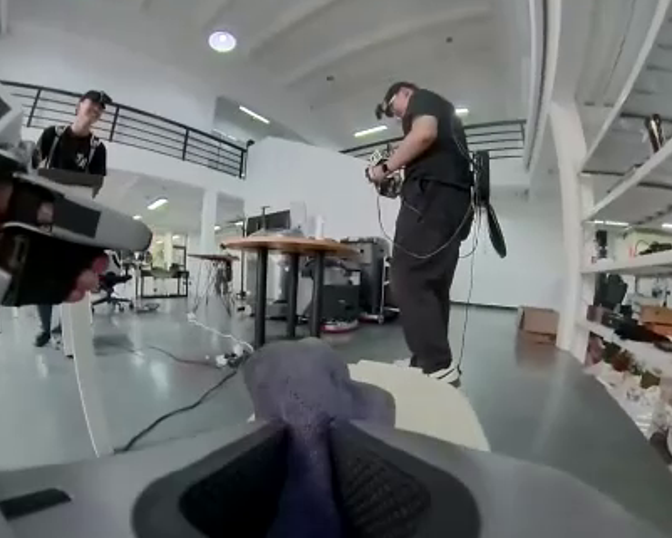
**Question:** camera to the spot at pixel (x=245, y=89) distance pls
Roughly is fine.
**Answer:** 5.5m

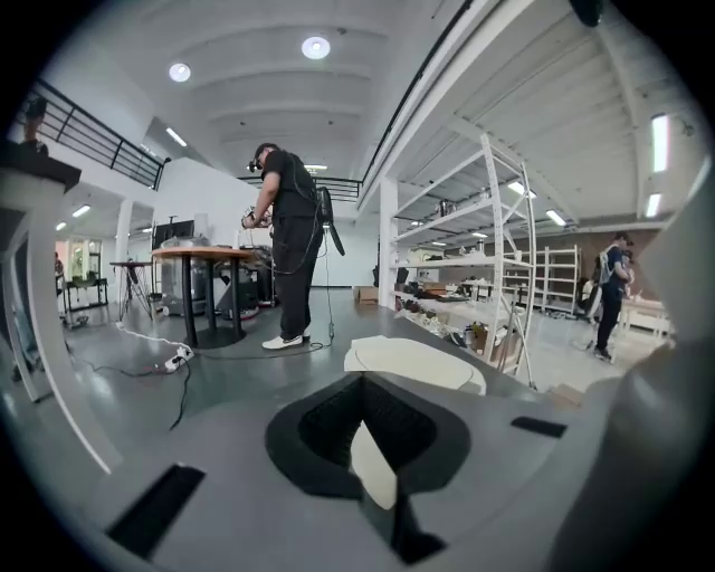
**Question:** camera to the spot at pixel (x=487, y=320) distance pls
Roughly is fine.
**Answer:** 1.0m

